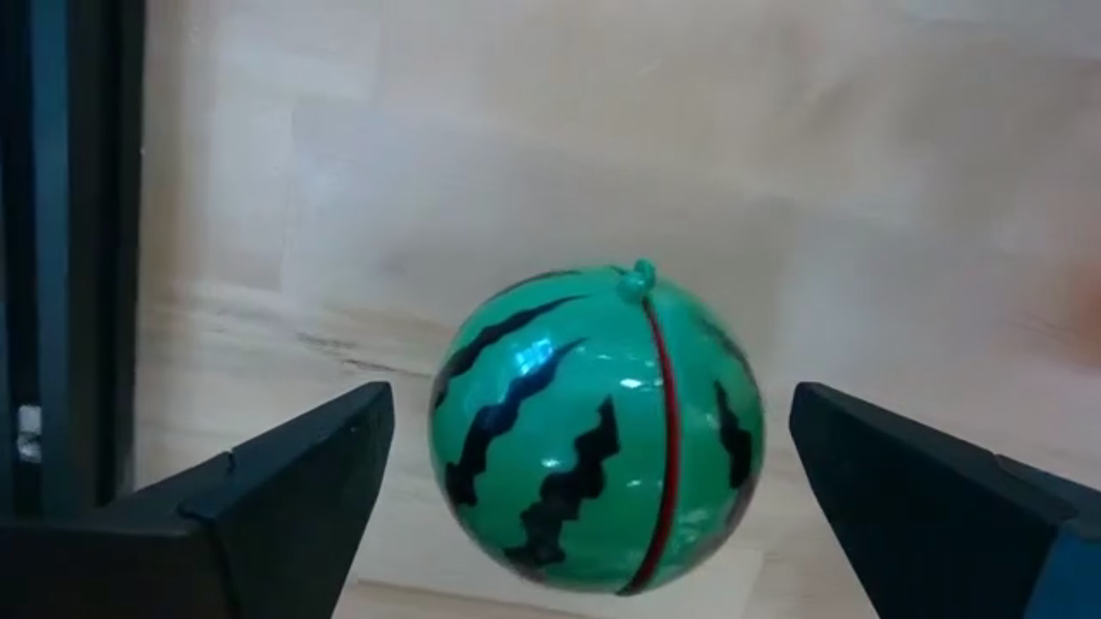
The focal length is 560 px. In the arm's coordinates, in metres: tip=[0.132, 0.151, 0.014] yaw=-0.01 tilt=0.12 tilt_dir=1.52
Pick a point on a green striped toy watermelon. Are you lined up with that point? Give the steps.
Green striped toy watermelon: pixel (592, 429)
Where the gripper would land: (606, 412)
Offset right in the image ~ -0.004 m
Offset up in the image ~ 0.008 m (as if seen from straight overhead; perspective puts the point's pixel below the landing spot)
Image right, in the arm's axes = (cos(yaw), sin(yaw)) = (cos(-0.01), sin(-0.01)) = (1.000, -0.010)
Image up, in the arm's axes = (-sin(yaw), cos(yaw)) = (0.010, 1.000)
Move = offset right * image right + offset up * image up = -0.004 * (1.000, -0.010) + 0.008 * (0.010, 1.000) = (-0.004, 0.008) m
Goal = tip + move = (0.132, 0.151) + (-0.004, 0.008) = (0.128, 0.159) m
Distance to move = sqrt((-0.004)**2 + 0.008**2) = 0.009 m
Lined up (within 0.02 m)? 0.009 < 0.02, so yes
